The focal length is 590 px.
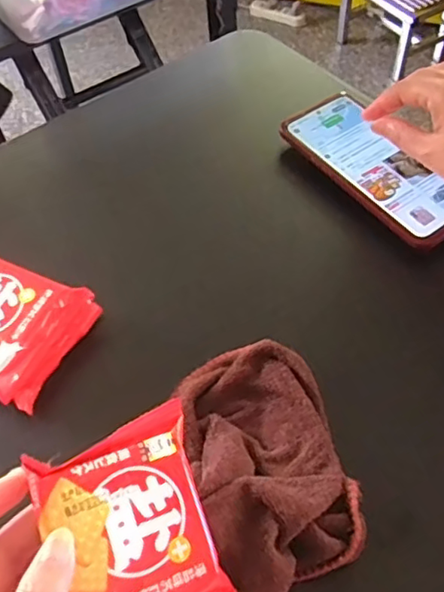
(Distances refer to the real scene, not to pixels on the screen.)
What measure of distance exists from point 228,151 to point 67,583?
612 millimetres

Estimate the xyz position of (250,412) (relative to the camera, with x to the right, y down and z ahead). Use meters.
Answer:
(0.018, 0.070, 0.366)

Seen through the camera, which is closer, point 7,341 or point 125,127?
point 7,341

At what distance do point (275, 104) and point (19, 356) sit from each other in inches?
19.28

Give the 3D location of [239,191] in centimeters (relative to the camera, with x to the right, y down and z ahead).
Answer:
(2.5, -14.6, 80.3)

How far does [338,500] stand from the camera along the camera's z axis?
32.2cm

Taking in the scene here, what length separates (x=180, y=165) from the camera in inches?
32.04

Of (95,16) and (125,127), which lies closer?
(95,16)

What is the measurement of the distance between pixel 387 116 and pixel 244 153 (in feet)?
1.218

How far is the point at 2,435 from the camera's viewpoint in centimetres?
39.0

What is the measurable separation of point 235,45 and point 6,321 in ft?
1.603

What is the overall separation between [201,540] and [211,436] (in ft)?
0.215

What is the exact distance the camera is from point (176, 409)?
0.309m

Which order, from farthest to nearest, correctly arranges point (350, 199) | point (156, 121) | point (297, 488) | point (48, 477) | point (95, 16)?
point (156, 121), point (95, 16), point (350, 199), point (297, 488), point (48, 477)

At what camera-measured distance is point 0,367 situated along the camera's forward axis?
1.176 ft

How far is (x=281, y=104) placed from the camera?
28.19 inches

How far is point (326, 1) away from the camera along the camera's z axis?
2304 mm

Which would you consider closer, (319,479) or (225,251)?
(319,479)

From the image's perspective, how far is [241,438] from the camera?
1.147 feet

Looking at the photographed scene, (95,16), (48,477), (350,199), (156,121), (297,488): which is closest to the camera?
(48,477)

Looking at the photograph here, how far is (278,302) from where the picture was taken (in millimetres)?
851

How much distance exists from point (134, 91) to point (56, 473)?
1.974 ft

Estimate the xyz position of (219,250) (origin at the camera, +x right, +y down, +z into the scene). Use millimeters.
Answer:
(-3, -67, 856)
